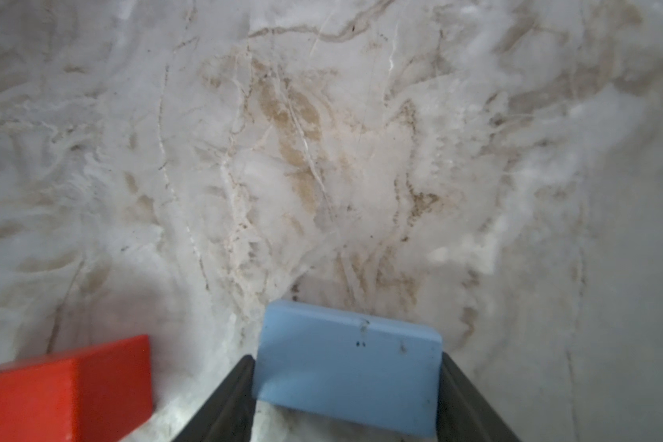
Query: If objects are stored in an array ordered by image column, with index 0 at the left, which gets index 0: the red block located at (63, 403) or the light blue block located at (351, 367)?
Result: the red block
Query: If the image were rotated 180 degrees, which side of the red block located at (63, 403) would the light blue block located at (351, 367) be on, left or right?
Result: left
